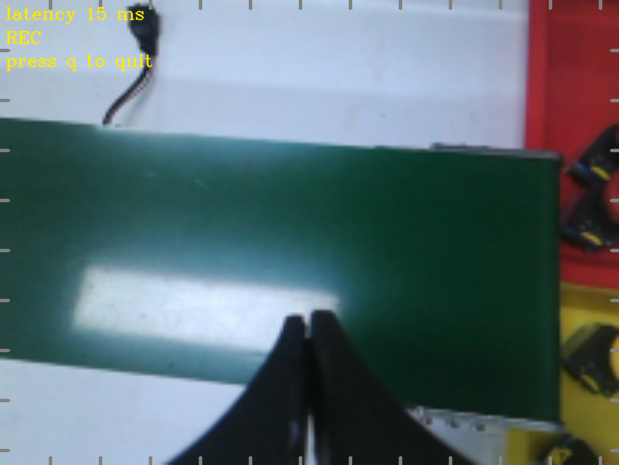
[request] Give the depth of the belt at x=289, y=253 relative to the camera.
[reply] Roughly 28.0 centimeters.
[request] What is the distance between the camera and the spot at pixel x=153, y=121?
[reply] I'd say 37.9 centimeters.
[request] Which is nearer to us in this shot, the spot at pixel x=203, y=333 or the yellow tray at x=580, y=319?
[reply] Closer: the spot at pixel x=203, y=333
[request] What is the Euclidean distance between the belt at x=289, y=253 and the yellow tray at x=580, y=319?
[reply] Just about 20.7 centimeters.
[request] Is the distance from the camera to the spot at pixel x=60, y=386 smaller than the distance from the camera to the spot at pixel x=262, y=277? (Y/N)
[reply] N
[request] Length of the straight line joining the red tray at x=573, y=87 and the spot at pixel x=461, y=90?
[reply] Somewhere around 8.2 centimeters.
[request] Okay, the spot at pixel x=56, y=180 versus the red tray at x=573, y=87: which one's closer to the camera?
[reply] The spot at pixel x=56, y=180 is closer to the camera.
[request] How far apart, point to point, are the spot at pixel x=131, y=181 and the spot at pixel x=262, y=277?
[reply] Best guess: 10.1 centimeters.
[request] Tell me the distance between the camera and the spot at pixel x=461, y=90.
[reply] The depth is 37.1 centimeters.
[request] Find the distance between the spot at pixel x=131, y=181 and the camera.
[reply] 29.3 centimeters or so.
